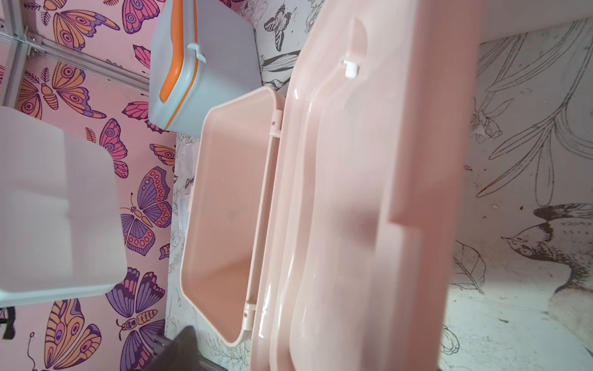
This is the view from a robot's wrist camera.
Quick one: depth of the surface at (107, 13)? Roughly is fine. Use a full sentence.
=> From the viewpoint of this photo, the surface at (107, 13) is 637 millimetres away.
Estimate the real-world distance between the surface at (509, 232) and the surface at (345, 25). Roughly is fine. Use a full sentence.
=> The surface at (509, 232) and the surface at (345, 25) sit about 183 millimetres from each other.
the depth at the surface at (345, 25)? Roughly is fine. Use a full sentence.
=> Seen from the camera, the surface at (345, 25) lies at a depth of 125 millimetres.
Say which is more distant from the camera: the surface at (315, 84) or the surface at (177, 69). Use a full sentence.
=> In terms of distance to the camera, between the surface at (315, 84) and the surface at (177, 69) the larger belongs to the surface at (177, 69).
